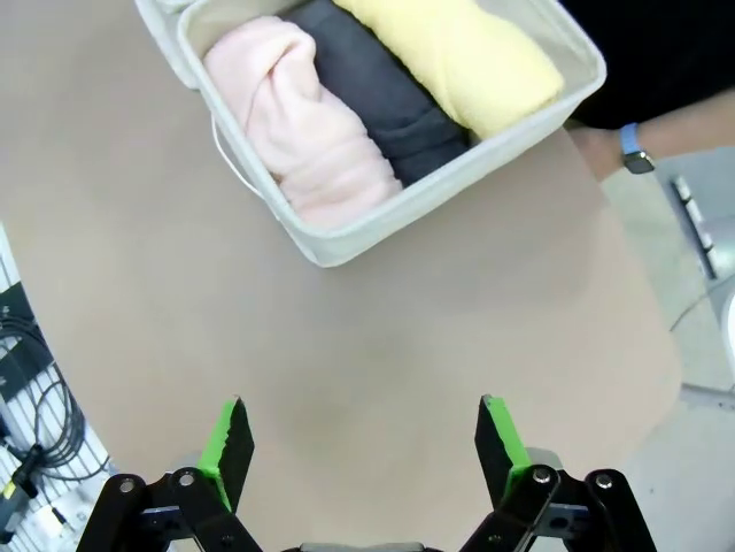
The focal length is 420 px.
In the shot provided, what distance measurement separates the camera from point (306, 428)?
14.46 inches

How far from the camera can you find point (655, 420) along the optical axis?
1.334 ft

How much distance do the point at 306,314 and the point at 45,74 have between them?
0.447m

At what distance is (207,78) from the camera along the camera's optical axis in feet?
0.789

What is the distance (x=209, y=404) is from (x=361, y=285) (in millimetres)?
180

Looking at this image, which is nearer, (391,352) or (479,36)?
(479,36)

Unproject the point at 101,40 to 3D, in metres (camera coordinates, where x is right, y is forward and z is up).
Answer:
(-0.318, 0.361, 0.290)

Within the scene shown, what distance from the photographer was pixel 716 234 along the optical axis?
4.571ft

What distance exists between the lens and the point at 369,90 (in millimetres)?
308

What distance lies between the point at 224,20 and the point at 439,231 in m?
0.269

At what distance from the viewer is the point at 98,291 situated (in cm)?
35.3

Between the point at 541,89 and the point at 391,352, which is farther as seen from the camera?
the point at 391,352

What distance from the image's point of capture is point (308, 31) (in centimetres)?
30.9

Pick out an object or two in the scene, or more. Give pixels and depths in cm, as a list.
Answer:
- pink towel [303,128]: 28.4 cm

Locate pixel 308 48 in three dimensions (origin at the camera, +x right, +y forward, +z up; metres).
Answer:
(-0.048, 0.292, 0.187)

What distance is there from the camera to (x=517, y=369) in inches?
15.34

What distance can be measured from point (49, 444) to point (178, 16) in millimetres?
597

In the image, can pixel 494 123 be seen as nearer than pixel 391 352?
Yes
